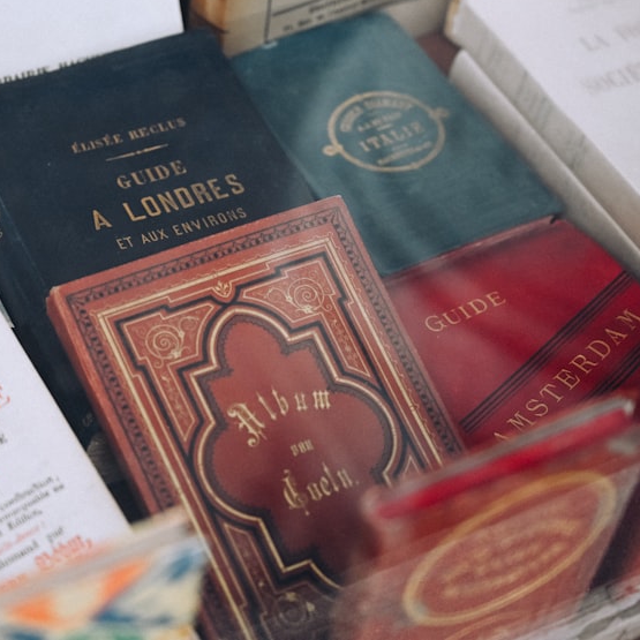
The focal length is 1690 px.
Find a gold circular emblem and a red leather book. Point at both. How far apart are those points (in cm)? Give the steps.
Gold circular emblem: at (509, 550), depth: about 48.8 cm
Red leather book: at (537, 330), depth: about 60.7 cm
Gap in the image plane: about 6.5 cm
Depth gap = 60.7 - 48.8 = 11.9 cm
Distance = sqrt(gap in the image plane^2 + depth gap^2) = sqrt(6.5^2 + 11.9^2) = 13.6 cm
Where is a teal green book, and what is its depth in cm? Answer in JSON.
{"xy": [390, 140], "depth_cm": 66.4}
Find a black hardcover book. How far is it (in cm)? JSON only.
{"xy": [104, 175], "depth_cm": 60.5}
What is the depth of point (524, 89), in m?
0.677
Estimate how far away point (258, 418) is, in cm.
54.4
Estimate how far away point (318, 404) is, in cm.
55.2
